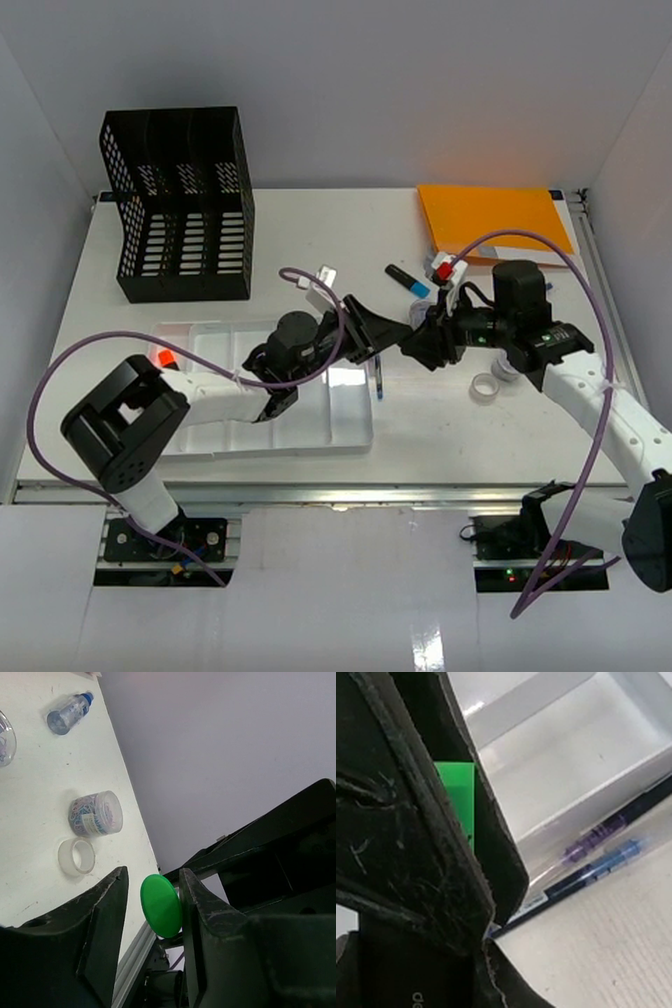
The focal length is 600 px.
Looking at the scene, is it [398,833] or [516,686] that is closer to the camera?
[398,833]

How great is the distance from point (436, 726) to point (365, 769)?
0.144ft

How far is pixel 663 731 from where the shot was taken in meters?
0.34

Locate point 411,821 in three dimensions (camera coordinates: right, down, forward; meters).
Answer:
(-0.018, -0.004, 0.117)

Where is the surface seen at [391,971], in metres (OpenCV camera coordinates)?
(-0.025, 0.029, 0.131)

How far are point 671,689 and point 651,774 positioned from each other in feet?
0.14

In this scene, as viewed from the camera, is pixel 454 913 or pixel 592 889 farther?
pixel 592 889

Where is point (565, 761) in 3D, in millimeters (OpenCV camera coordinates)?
(33, -43, 342)

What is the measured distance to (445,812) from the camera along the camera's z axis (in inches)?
4.65

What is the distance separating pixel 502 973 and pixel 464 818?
0.04m

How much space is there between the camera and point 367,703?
116 millimetres

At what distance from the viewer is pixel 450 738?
0.514 ft

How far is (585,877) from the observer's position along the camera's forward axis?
319 millimetres

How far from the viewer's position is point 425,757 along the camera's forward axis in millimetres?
121

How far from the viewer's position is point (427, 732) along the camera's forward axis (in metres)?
0.16

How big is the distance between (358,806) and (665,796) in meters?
0.24

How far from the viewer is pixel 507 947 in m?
0.32

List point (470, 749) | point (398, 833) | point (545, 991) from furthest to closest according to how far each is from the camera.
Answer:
point (545, 991) > point (470, 749) > point (398, 833)

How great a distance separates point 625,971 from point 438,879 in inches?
8.31

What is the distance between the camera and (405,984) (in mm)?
131

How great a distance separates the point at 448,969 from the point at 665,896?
20.6 centimetres

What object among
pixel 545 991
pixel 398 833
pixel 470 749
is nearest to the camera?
pixel 398 833
